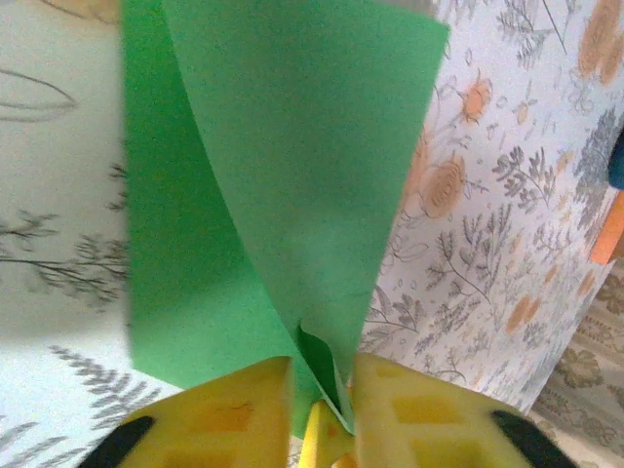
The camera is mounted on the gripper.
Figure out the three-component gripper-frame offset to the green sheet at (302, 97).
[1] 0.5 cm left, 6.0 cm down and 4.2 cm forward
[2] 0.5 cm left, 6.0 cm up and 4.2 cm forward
[2]
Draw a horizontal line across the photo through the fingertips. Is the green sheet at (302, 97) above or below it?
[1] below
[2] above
[2]
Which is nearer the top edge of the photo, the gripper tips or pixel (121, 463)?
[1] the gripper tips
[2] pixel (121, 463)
[1]
